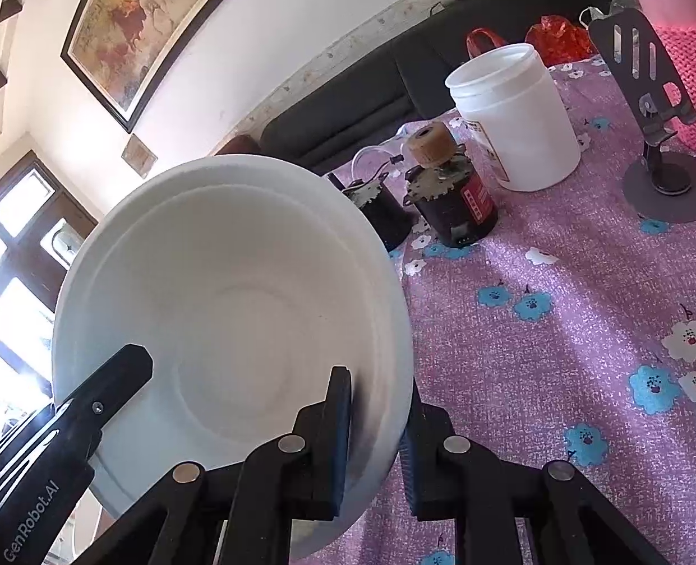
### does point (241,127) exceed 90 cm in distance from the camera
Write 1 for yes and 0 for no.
1

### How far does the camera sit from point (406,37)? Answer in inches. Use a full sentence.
Measured from the camera, point (406,37) is 42.9 in away.

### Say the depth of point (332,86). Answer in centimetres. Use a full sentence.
The camera sees point (332,86) at a depth of 134.6 cm.

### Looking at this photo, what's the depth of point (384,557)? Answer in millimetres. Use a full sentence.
The distance between the lens and point (384,557) is 142 mm.

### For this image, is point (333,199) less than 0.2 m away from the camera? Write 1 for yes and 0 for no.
1

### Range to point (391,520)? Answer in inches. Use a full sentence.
The depth of point (391,520) is 6.2 in.

